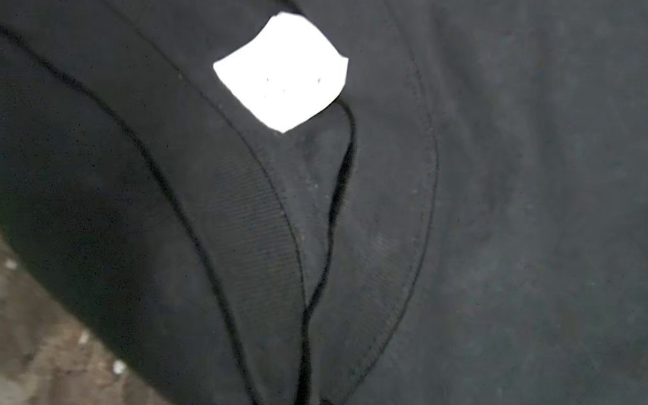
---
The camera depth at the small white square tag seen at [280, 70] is 134 millimeters.
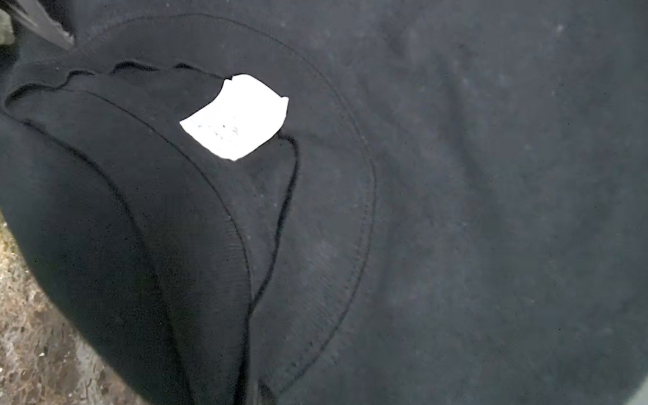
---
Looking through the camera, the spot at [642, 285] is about 164 millimeters away.
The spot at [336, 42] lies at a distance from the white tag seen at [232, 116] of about 49 millimeters.
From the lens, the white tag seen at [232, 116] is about 153 millimeters away.
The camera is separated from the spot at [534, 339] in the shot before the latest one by 149 millimeters.
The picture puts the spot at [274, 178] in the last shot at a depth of 147 millimeters.
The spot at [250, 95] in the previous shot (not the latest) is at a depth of 134 millimeters.
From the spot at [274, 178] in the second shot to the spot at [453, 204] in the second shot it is 63 millimeters.
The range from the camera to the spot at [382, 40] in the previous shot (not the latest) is 134 millimeters.
